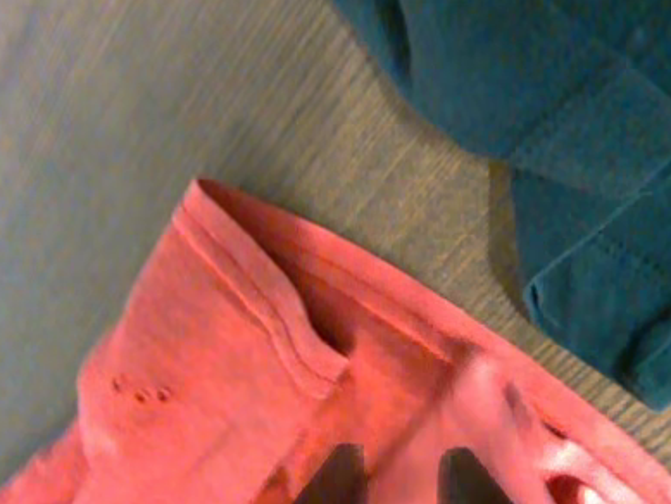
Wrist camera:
1. What's the range from the camera to the spot at pixel (x=219, y=251)?
0.170 m
2. How far is the spot at pixel (x=608, y=478) from where the picture was taken?
0.126 m
3. State how much farther from the camera the spot at pixel (x=263, y=466) is than the spot at pixel (x=552, y=439).
0.031 m
